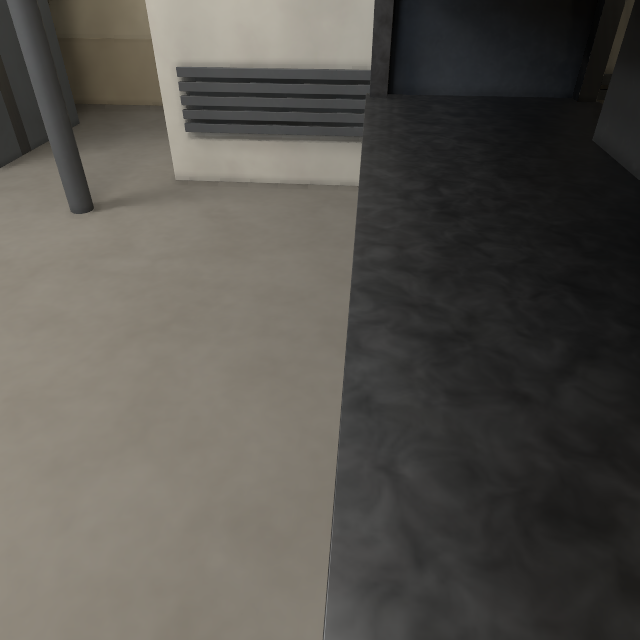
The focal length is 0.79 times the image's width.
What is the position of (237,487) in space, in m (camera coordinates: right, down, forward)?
(-0.178, 0.361, 1.098)

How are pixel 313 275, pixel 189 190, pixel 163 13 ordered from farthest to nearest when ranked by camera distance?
pixel 189 190 > pixel 163 13 > pixel 313 275

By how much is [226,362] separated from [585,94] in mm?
1694

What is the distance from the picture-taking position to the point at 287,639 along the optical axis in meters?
0.854

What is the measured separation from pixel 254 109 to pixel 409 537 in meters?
2.253

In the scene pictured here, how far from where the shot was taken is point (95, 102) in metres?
3.926

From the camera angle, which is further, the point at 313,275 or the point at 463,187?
the point at 313,275

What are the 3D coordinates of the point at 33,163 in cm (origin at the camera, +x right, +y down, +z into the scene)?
(-158.3, -86.5, 281.3)

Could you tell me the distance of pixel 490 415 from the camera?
2.044 ft

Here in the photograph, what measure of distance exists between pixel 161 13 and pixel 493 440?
2.316m

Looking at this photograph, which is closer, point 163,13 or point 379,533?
point 379,533

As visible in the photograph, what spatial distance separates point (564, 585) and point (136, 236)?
1.979 m

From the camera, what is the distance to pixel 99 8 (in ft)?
11.677

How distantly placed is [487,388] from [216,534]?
0.642 m

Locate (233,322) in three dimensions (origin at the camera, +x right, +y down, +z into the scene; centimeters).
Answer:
(-27.1, 0.8, 159.2)

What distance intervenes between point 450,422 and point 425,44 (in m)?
1.807

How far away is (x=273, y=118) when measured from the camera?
235.2 centimetres

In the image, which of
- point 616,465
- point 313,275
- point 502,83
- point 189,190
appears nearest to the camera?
point 616,465

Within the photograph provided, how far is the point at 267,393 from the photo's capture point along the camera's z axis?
1334 mm

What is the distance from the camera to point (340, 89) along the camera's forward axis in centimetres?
225.4

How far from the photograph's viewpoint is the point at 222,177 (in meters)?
2.571

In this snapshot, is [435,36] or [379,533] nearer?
[379,533]

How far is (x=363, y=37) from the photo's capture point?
2.155 meters
